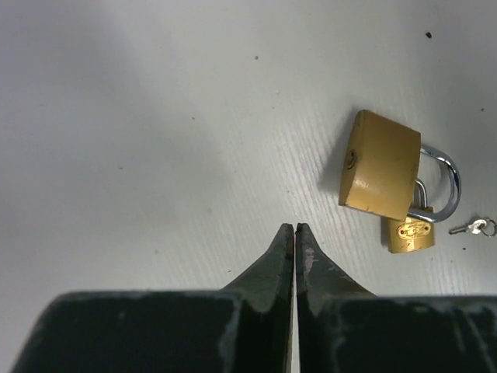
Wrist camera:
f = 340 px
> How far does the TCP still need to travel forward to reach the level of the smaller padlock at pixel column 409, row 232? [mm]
51
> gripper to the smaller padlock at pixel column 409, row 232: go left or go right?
right
